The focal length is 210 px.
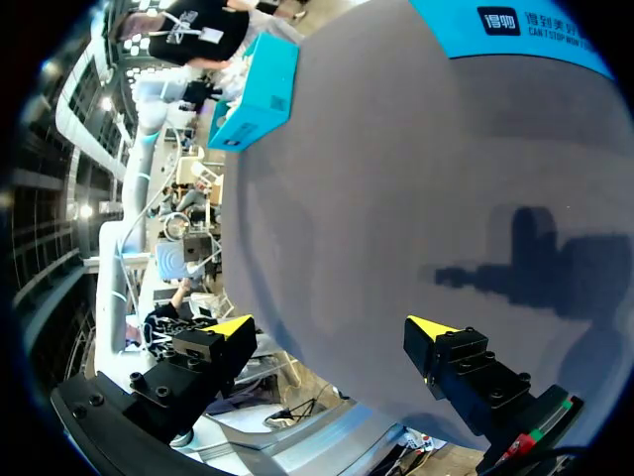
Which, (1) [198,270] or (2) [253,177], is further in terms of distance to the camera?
(1) [198,270]

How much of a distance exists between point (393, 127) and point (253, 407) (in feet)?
11.200

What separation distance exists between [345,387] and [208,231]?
267.8 cm

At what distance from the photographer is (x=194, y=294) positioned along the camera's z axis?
3772mm

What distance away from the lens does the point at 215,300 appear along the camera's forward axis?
3.623 meters

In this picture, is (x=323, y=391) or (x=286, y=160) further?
(x=323, y=391)

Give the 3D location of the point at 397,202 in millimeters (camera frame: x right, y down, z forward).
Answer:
(96, -59, 286)

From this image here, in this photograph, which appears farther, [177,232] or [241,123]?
[177,232]

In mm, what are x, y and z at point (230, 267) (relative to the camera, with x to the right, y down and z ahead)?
(-447, 104, 845)

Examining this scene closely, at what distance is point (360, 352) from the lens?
34.8 centimetres

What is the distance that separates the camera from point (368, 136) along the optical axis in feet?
1.016

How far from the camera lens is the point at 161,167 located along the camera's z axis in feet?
18.163

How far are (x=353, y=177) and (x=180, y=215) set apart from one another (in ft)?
11.256

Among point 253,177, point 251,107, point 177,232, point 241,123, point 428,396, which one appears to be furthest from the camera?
point 177,232

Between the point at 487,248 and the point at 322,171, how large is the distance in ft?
1.044

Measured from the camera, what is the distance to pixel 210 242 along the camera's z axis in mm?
2503

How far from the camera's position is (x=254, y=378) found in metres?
1.890

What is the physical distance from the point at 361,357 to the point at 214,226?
10.355 feet

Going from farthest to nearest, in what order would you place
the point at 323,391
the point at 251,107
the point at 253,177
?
1. the point at 323,391
2. the point at 253,177
3. the point at 251,107

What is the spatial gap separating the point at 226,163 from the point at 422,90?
91.0cm

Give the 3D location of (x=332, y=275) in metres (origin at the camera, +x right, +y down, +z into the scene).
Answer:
(0.003, 0.059, 0.388)

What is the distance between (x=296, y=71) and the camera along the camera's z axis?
0.442 m

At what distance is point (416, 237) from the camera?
0.880ft
